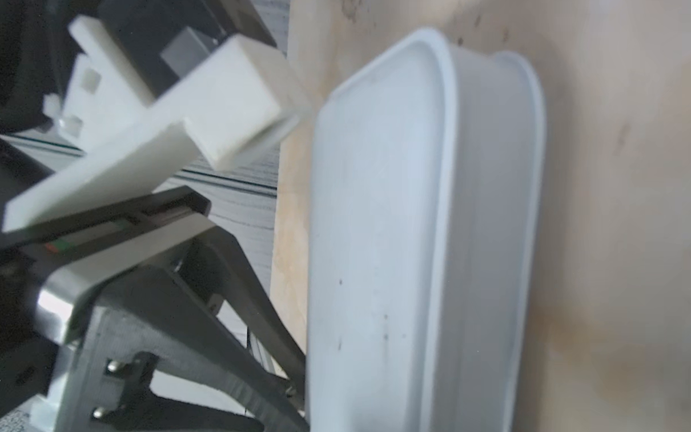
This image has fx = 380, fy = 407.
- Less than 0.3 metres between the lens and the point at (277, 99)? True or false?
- True.
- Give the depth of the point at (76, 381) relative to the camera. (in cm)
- 12.5 centimetres.
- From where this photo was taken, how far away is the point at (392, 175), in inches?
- 3.3 inches.
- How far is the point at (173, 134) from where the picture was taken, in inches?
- 4.6 inches.
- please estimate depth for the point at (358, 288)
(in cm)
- 10.1 centimetres.
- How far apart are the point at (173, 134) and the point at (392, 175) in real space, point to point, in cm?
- 6.7 centimetres.
